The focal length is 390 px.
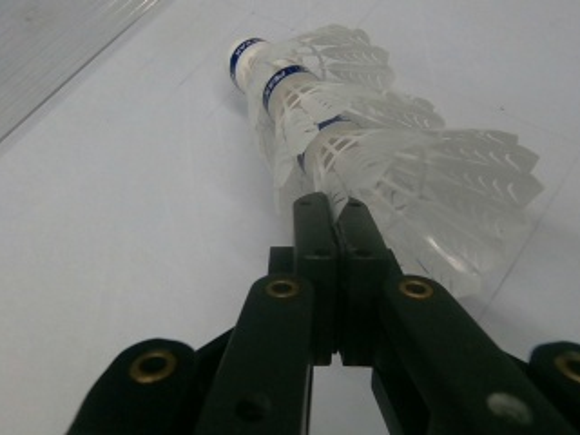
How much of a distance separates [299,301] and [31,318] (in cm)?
15.3

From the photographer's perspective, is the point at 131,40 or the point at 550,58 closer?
the point at 550,58

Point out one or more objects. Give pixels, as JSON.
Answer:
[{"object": "feather skirts", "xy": [444, 194]}]

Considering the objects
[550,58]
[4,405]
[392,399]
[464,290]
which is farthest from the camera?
[550,58]

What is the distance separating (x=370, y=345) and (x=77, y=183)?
0.17 meters

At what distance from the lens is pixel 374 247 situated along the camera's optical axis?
0.273ft

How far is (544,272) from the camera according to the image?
139 mm

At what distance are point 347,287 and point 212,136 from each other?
0.14 m

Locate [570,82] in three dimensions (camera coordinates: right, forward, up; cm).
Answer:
(12.3, 17.0, 5.9)

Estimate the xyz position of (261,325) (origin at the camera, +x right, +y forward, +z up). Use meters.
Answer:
(-0.005, 0.065, -0.018)

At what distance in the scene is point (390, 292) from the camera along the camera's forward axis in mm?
73

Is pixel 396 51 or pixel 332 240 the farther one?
pixel 396 51

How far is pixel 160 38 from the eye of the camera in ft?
0.77

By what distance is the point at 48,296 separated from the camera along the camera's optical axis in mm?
173

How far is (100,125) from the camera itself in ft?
0.69

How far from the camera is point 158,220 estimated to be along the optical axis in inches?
7.05

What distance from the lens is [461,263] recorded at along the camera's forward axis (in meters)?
0.13

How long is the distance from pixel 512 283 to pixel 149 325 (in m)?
0.14
